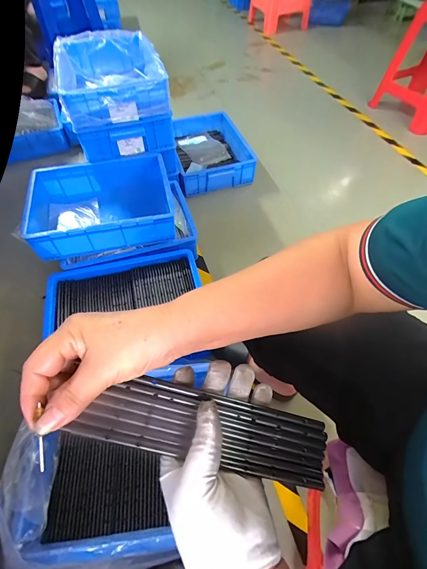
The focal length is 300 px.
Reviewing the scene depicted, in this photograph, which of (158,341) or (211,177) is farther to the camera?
(211,177)

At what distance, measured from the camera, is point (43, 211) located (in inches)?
37.49

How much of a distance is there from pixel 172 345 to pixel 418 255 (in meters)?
0.20

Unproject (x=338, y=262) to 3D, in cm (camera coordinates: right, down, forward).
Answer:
(12.2, -2.2, 29.3)

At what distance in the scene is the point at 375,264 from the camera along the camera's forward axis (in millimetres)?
265

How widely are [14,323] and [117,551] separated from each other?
70.7 cm

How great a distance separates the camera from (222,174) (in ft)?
3.87

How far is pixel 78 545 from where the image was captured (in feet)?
1.75

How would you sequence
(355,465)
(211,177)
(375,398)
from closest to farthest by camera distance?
(375,398)
(355,465)
(211,177)

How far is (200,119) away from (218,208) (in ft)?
1.64

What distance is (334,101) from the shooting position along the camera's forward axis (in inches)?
70.92

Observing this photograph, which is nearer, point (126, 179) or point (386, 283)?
point (386, 283)

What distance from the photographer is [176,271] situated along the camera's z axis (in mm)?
876

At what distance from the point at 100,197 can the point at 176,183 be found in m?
0.27

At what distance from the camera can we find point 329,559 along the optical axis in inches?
16.46

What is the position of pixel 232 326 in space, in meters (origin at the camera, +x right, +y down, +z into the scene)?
(0.017, 0.037, 0.266)

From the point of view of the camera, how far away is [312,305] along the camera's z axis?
0.28 m

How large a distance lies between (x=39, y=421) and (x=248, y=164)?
117.2 cm

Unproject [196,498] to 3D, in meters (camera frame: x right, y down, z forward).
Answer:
(-0.011, 0.142, 0.199)

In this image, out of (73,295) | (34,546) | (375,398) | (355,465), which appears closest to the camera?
(375,398)

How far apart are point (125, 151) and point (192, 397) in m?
0.99

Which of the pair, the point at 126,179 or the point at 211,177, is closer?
the point at 126,179

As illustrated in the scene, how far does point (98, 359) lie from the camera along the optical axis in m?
0.22
